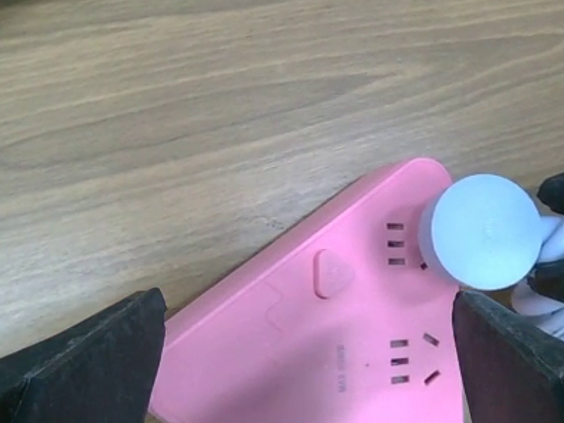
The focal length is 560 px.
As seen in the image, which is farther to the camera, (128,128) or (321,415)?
(128,128)

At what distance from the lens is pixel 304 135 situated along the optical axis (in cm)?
23.4

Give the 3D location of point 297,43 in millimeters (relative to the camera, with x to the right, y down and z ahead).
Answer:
(7, -70, 239)

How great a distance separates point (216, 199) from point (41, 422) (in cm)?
13.9

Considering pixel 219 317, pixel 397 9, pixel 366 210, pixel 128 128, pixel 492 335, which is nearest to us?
pixel 492 335

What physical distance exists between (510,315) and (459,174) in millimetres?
138

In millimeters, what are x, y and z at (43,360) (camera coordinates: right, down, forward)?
(-41, 26, 99)

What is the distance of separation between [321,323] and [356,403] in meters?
0.03

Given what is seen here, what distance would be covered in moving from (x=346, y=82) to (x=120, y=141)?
0.10m

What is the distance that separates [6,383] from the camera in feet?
0.29

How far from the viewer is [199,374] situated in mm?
165

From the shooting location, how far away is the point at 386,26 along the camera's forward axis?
24.9cm

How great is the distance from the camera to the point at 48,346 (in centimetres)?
10.7

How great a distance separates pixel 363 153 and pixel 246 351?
105 mm

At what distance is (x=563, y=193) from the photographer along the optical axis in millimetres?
181

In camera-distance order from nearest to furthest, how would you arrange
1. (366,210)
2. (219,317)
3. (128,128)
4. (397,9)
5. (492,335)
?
1. (492,335)
2. (219,317)
3. (366,210)
4. (128,128)
5. (397,9)

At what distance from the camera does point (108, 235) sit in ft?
0.70

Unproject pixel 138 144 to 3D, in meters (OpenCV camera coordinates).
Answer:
(-0.054, -0.025, 0.220)

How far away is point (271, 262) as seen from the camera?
18.4 centimetres

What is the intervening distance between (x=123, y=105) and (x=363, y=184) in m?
0.10

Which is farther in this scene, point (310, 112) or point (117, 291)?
point (310, 112)

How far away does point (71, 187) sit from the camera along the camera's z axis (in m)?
0.21
